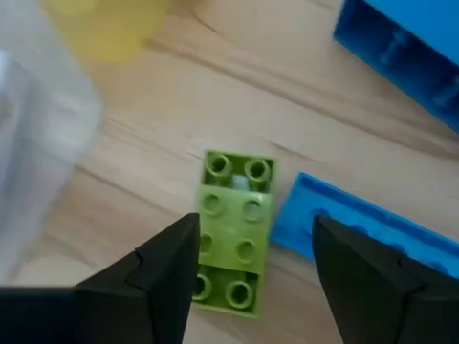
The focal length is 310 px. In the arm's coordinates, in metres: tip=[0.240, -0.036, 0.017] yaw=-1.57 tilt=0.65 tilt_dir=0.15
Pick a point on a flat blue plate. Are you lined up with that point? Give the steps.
Flat blue plate: pixel (382, 224)
Where the gripper would land if it went straight down: (258, 228)
Offset right in the image ≈ 0.053 m
Offset up in the image ≈ 0.003 m
Image right, in the arm's axes = (cos(yaw), sin(yaw)) = (cos(-1.57), sin(-1.57)) = (0.001, -1.000)
Image up, in the arm's axes = (-sin(yaw), cos(yaw)) = (1.000, 0.001)
Move = offset right * image right + offset up * image up = 0.053 * (0.001, -1.000) + 0.003 * (1.000, 0.001) = (0.003, -0.053) m
Target = tip + move = (0.240, -0.036) + (0.003, -0.053) = (0.243, -0.089) m
Distance to move = sqrt(0.003^2 + (-0.053)^2) = 0.053 m
Lined up (within 0.02 m)? 0.053 >= 0.02, so no
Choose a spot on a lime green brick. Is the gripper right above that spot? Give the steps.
Lime green brick: pixel (234, 232)
Where the gripper would land if it went straight down: (258, 228)
Offset right in the image ≈ -0.009 m
Offset up in the image ≈ -0.002 m
Image right, in the arm's axes = (cos(yaw), sin(yaw)) = (cos(-1.57), sin(-1.57)) = (0.001, -1.000)
Image up, in the arm's axes = (-sin(yaw), cos(yaw)) = (1.000, 0.001)
Move = offset right * image right + offset up * image up = -0.009 * (0.001, -1.000) + (-0.002) * (1.000, 0.001) = (-0.002, 0.009) m
Target = tip + move = (0.240, -0.036) + (-0.002, 0.009) = (0.238, -0.027) m
Distance to move = sqrt((-0.002)^2 + 0.009^2) = 0.009 m
Lined up (within 0.02 m)? 0.009 < 0.02, so yes
